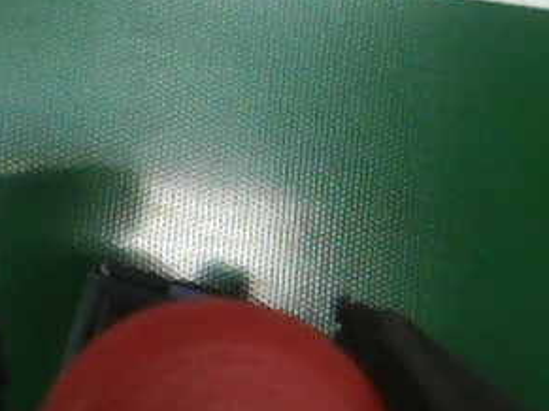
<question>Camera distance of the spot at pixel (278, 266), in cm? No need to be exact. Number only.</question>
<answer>17</answer>
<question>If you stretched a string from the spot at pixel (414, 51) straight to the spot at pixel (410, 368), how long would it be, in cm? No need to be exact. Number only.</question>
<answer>9</answer>
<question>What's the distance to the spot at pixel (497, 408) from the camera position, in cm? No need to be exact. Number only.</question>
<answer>10</answer>
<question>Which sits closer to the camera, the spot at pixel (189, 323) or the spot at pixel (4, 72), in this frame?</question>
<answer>spot at pixel (189, 323)</answer>
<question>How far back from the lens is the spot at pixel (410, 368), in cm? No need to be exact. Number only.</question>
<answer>10</answer>
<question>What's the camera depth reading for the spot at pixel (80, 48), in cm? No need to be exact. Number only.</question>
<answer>16</answer>
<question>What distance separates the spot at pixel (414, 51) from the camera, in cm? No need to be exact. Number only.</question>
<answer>18</answer>
